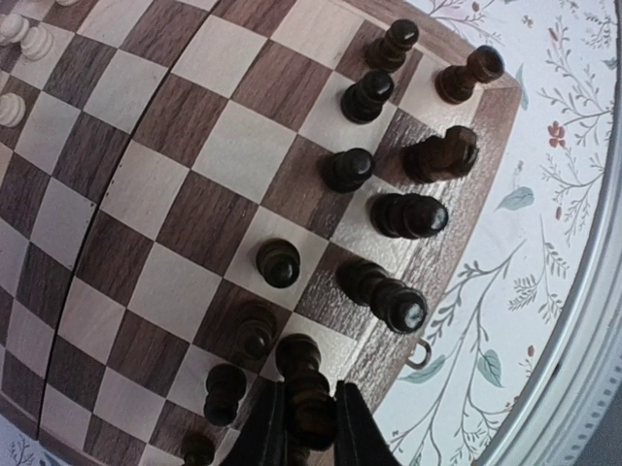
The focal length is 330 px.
The vertical component of the chequered wooden board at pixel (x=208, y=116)'s offset from the gripper axis, in the wrist image, is 7.5cm up.
The chequered wooden board appears at a camera distance of 11.7cm.
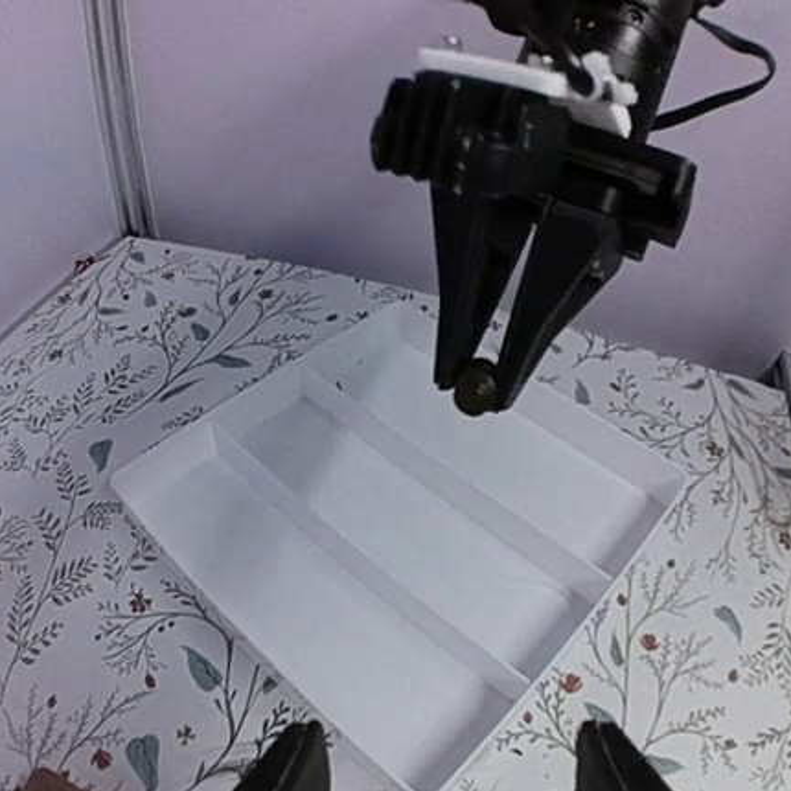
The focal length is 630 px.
The white tray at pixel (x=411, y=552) appears at a camera distance of 37.1cm.
